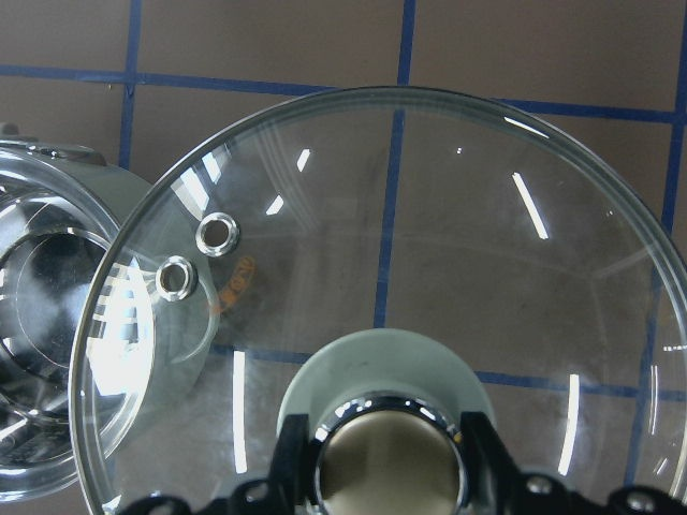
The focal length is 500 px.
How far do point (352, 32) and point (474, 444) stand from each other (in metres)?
0.378

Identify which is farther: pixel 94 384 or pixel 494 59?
pixel 494 59

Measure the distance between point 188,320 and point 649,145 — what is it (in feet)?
1.298

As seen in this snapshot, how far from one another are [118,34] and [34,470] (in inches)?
14.10

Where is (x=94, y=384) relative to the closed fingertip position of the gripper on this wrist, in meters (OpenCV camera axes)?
(-0.115, -0.007, 0.042)

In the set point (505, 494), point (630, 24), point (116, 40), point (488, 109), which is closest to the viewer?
point (505, 494)

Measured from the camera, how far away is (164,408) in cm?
22.0

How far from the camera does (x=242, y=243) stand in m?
0.223

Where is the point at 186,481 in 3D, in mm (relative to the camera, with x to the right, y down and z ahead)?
(-72, 100, 218)

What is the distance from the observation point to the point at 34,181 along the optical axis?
32.5cm

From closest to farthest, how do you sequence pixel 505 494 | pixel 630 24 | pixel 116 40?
pixel 505 494, pixel 630 24, pixel 116 40

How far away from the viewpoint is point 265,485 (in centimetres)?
11.1

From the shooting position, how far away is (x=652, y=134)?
41.4 centimetres

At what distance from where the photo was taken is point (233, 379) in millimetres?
244

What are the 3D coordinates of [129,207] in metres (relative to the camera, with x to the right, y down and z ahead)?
(-0.151, -0.032, 0.338)

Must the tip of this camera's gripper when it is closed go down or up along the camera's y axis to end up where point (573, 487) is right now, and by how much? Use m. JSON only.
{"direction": "down", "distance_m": 0.111}

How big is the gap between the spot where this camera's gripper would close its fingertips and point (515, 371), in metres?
0.285

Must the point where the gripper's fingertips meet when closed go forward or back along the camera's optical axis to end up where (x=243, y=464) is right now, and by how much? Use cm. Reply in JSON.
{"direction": "forward", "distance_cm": 7.7}

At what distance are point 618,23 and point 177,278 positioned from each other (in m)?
0.411

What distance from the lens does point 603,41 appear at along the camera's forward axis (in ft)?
1.352

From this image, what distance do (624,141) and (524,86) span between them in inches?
3.76

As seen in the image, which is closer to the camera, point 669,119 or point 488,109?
point 488,109

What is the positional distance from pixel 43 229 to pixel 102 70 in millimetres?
151

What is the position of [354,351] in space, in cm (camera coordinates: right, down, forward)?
(0.1, 3.1, 15.7)

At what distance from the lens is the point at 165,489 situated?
0.212m

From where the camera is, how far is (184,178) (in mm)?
200

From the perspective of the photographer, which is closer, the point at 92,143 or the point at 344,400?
the point at 344,400
